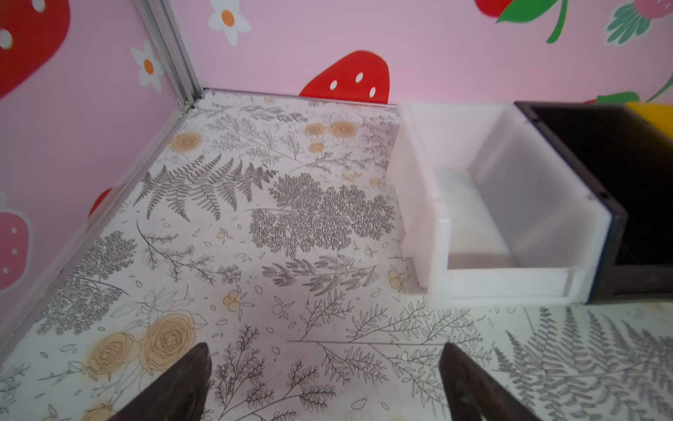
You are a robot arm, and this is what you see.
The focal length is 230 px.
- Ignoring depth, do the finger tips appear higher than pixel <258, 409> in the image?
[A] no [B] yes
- B
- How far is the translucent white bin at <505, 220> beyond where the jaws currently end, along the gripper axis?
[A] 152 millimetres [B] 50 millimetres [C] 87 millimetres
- A
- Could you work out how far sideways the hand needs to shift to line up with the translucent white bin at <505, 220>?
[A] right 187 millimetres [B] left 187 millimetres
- A
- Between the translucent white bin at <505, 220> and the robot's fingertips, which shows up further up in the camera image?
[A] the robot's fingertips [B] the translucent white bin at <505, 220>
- B
